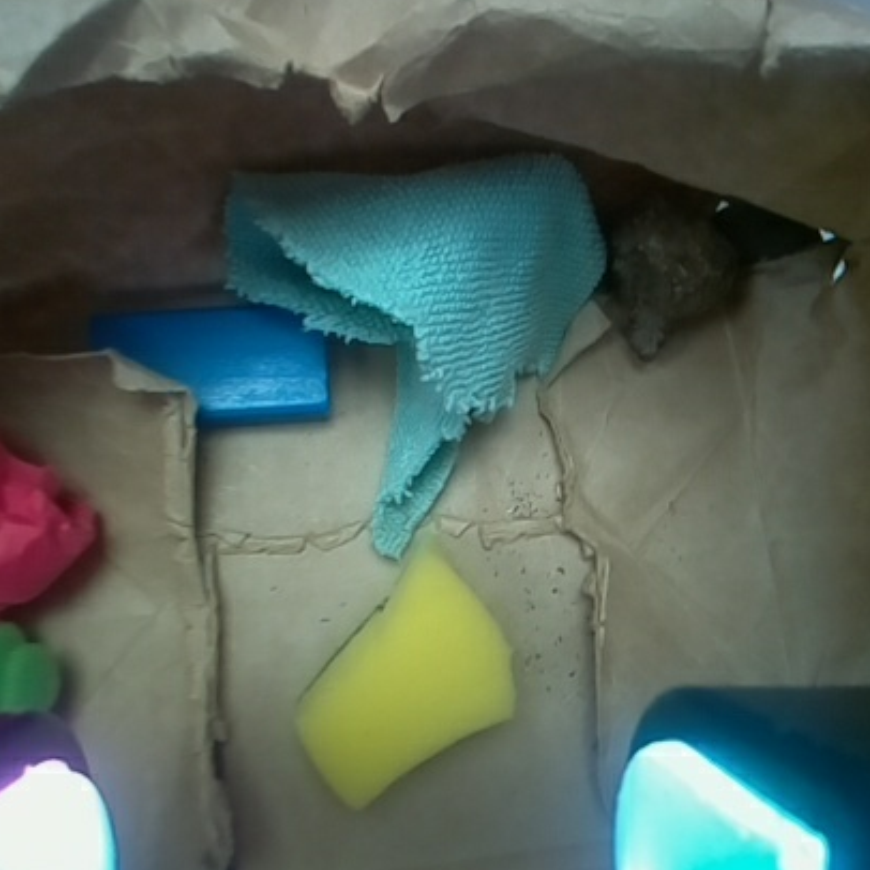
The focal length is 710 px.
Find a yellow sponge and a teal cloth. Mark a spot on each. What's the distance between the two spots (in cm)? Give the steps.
Yellow sponge: pixel (406, 680), depth ≈ 16.3 cm
Teal cloth: pixel (438, 286), depth ≈ 14.5 cm
Gap in the image plane ≈ 8.6 cm
Depth gap = 16.3 − 14.5 = 1.8 cm
Distance = √(gap in the image plane² + depth gap²) = √(8.6² + 1.8²) = 8.8 cm
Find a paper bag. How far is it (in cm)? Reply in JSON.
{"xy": [802, 523], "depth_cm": 18.3}
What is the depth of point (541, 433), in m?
0.196
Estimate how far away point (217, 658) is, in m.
0.188
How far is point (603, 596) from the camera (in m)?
0.190
